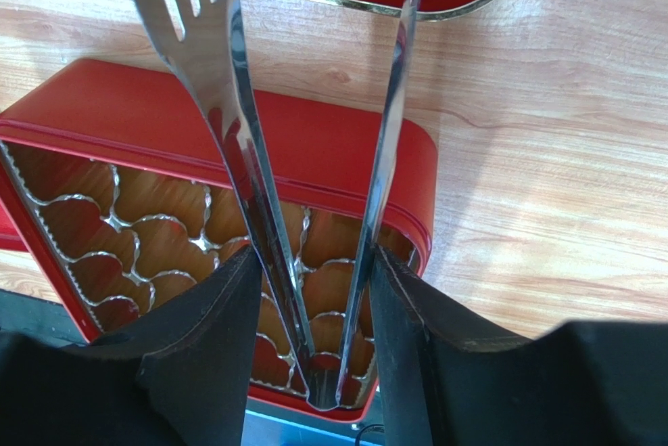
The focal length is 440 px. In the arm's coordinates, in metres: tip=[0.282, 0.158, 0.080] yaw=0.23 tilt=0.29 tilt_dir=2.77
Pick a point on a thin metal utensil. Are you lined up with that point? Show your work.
Thin metal utensil: pixel (378, 206)
Spot straight below the gripper: (348, 144)
Offset right in the image: about 0.020 m
Offset up in the image: about 0.015 m, ignoring height (the point only appears below the landing spot because of the viewpoint)
Image right, in the arm's axes = (cos(yaw), sin(yaw)) = (cos(0.23), sin(0.23)) = (0.974, 0.228)
Image up, in the arm's axes = (-sin(yaw), cos(yaw)) = (-0.228, 0.974)
Move = offset right * image right + offset up * image up = 0.020 * (0.974, 0.228) + 0.015 * (-0.228, 0.974) = (0.016, 0.019) m
Goal = tip + move = (0.282, 0.158) + (0.016, 0.019) = (0.298, 0.177) m
Length of the move = sqrt(0.016^2 + 0.019^2) = 0.025 m
Lined up (within 0.02 m)? 0.025 >= 0.02, so no
